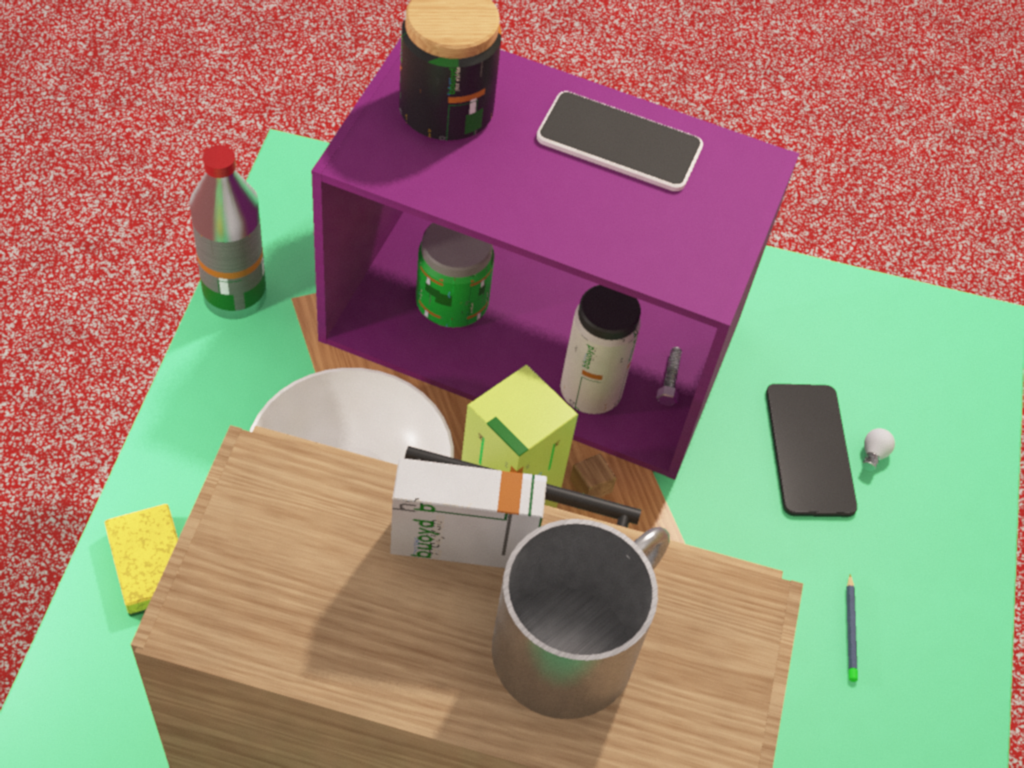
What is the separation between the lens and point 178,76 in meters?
2.659

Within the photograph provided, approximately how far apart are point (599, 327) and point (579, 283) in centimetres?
21.7

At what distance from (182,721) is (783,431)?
0.750 m

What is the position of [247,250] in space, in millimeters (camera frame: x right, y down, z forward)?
(-261, -132, 1436)

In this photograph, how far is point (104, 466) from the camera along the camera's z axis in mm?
2193

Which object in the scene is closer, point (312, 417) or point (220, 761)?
point (220, 761)

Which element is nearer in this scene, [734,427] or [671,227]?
[671,227]

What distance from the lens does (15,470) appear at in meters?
2.176

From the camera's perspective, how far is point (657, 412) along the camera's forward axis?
4.864 ft

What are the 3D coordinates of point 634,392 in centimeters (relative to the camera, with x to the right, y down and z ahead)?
(12.6, 0.9, 149.4)

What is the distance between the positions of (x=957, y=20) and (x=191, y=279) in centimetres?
162.0

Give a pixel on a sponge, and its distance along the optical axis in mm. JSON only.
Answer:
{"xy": [141, 552], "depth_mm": 1329}

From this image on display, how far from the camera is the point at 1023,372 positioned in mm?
1568

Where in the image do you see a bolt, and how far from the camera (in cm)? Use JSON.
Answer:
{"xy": [669, 389], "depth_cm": 147.7}

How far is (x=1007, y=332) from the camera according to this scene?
1.595m

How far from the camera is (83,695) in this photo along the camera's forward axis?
1276 mm

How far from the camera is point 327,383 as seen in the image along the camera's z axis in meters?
1.427

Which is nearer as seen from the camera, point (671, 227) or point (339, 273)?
point (671, 227)

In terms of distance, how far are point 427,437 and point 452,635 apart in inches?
21.27
